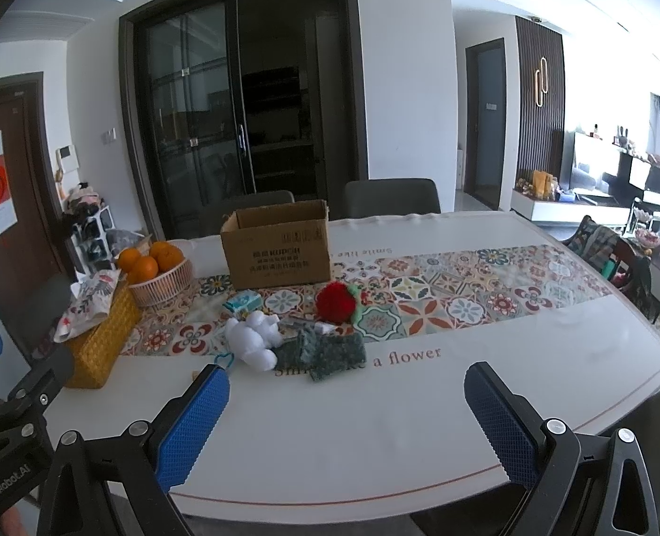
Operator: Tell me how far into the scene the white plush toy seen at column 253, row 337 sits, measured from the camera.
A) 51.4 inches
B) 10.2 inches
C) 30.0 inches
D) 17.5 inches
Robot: D) 17.5 inches
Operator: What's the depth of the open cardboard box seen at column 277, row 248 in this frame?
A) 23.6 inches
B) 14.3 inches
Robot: A) 23.6 inches
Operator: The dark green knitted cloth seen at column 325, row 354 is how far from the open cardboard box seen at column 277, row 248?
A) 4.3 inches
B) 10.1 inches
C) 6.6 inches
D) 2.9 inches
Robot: B) 10.1 inches
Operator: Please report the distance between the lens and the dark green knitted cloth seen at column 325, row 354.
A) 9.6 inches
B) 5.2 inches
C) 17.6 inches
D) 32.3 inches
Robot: C) 17.6 inches
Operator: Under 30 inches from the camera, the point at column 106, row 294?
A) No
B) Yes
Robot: B) Yes
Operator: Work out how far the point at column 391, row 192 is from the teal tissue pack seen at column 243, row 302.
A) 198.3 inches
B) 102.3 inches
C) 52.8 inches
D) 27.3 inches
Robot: D) 27.3 inches
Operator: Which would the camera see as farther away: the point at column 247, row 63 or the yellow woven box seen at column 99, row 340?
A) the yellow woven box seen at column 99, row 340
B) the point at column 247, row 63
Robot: B) the point at column 247, row 63
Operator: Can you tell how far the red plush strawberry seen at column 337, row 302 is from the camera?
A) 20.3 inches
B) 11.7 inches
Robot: A) 20.3 inches
